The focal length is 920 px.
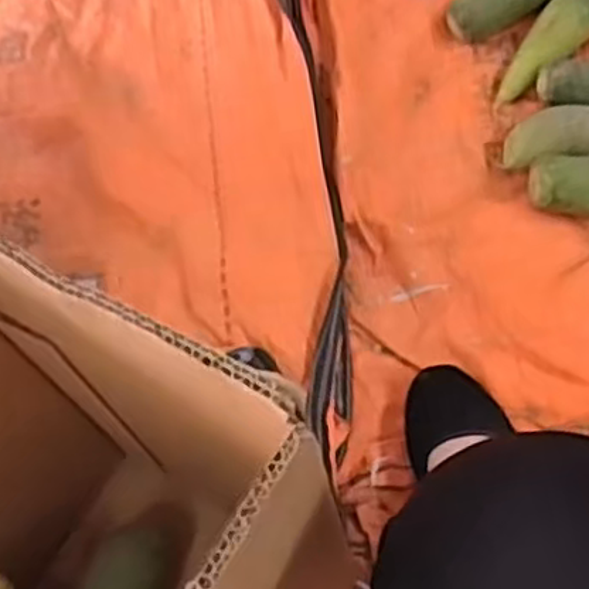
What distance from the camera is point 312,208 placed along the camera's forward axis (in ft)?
2.810

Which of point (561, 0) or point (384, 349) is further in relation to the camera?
point (561, 0)

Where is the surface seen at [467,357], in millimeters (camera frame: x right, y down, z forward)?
(154, 56, 800)

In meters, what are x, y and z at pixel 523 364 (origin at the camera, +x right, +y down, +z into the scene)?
(0.201, 0.062, 0.788)

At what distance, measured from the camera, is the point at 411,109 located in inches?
36.29

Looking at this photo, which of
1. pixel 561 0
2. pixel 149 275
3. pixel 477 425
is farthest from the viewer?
pixel 561 0

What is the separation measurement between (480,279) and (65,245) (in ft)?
1.251

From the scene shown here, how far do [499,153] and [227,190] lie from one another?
268 millimetres

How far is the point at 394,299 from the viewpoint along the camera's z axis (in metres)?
0.837

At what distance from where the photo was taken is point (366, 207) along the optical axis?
86.1cm

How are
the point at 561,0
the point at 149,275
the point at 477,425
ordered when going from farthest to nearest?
the point at 561,0
the point at 149,275
the point at 477,425

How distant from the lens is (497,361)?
79.2cm

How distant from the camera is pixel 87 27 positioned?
97.2 centimetres

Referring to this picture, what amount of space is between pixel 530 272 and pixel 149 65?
0.433 meters

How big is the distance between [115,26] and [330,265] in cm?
35.6

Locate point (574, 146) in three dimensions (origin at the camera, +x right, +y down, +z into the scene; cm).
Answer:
(27.4, -14.6, 87.4)

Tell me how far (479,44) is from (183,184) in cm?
35.1

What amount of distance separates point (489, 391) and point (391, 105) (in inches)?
12.38

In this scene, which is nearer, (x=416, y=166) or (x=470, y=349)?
(x=470, y=349)

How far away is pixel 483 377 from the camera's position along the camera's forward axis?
31.19 inches

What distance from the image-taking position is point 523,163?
0.860m

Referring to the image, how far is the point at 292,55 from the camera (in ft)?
3.011
